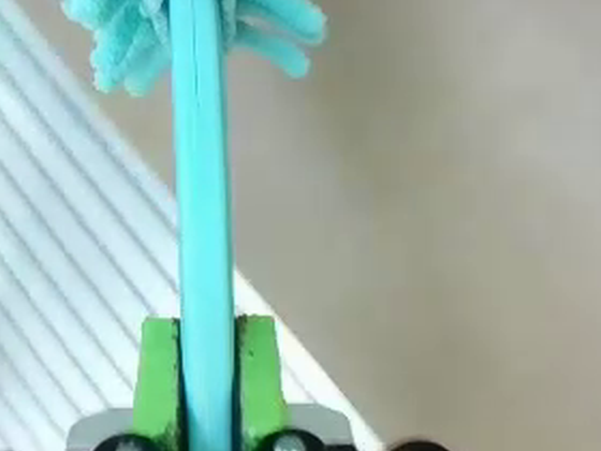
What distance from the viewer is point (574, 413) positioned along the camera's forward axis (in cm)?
39.7

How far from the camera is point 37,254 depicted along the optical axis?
637 millimetres

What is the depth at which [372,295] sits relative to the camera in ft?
1.38

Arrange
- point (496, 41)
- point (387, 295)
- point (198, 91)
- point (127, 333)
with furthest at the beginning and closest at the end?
point (127, 333), point (387, 295), point (496, 41), point (198, 91)

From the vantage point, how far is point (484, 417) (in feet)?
1.35

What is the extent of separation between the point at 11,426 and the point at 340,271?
15.83 inches

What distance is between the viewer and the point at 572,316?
15.47 inches

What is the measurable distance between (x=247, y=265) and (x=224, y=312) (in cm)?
30.6

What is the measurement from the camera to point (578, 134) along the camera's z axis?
0.38 m

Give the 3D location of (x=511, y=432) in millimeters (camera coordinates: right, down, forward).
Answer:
(118, 114, 407)

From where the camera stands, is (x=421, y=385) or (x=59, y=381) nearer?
(x=421, y=385)

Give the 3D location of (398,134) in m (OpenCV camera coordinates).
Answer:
(0.052, -0.047, 0.408)

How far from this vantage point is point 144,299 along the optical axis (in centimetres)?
61.5

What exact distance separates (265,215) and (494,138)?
133mm

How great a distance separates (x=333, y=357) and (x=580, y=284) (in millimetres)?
140

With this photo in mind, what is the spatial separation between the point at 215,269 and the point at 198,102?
0.03 metres

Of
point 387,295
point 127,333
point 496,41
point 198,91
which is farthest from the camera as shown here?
point 127,333

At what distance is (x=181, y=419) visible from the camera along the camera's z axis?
127 mm

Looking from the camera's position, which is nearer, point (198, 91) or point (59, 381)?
point (198, 91)

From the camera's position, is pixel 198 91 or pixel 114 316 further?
pixel 114 316

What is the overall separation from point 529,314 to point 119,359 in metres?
0.36

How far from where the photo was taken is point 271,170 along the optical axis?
0.43 m

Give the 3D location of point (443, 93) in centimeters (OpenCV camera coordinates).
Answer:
(7.6, -6.7, 40.0)
